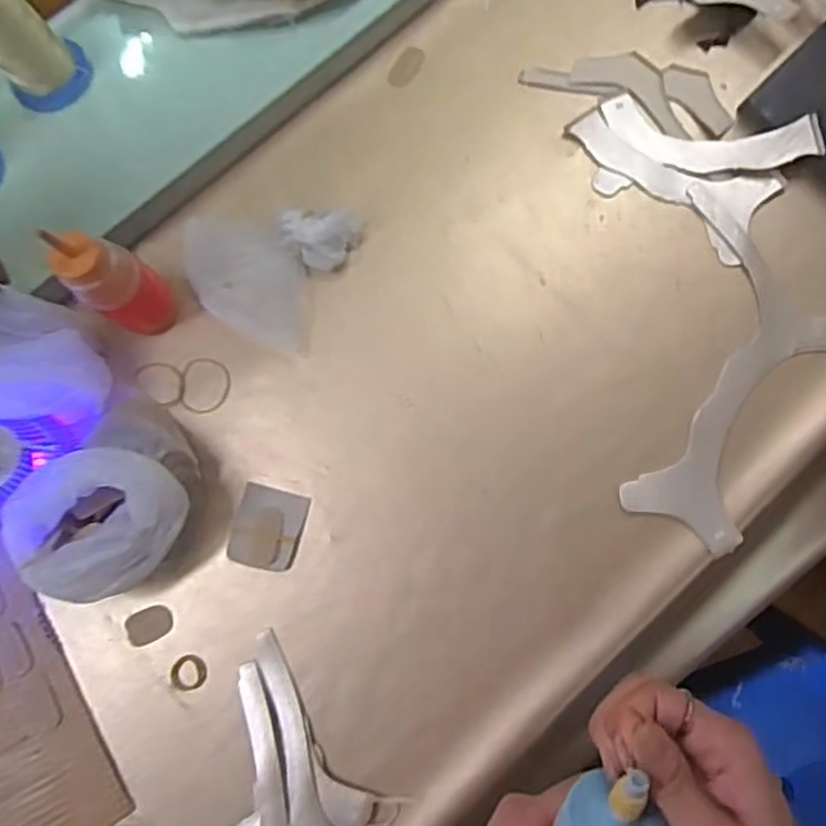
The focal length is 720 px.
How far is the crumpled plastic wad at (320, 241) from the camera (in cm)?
60.7
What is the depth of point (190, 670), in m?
0.56
